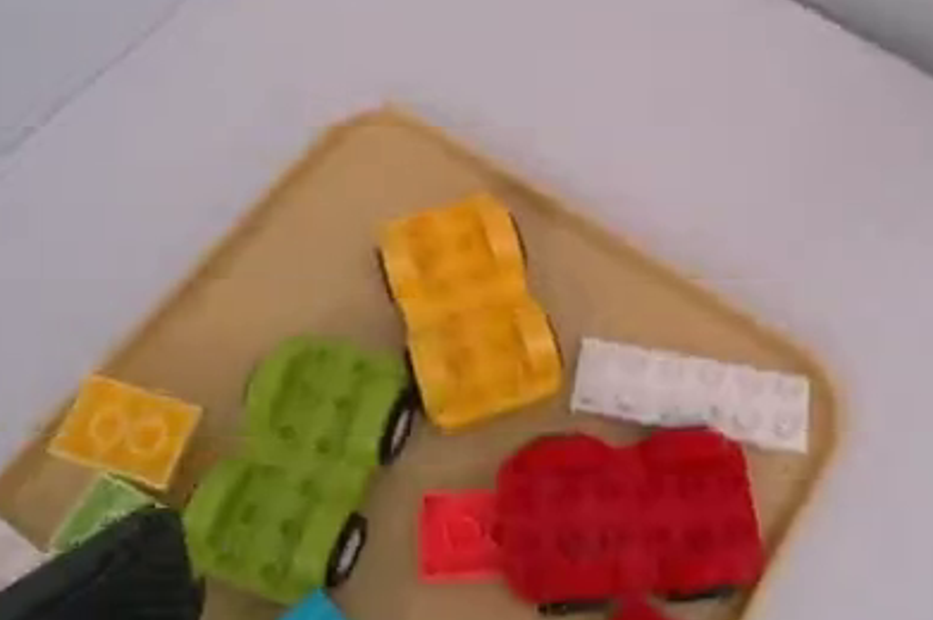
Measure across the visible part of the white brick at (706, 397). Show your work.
Real size ≈ 9.6 cm
Edges: (576, 372), (808, 417)
Size in pixels = sqrt((808 - 576)^2 + (417 - 372)^2) = 236 px
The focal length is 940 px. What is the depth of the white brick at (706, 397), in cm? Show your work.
Distance from the camera = focal length * real size / size in pixels = 940 * 9.6 / 236 = 38.2 cm
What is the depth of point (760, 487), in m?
0.372
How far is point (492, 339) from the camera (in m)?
0.374
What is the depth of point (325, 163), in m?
0.434
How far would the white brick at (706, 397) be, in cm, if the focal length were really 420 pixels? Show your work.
Distance from the camera = focal length * real size / size in pixels = 420 * 9.6 / 236 = 17.1 cm
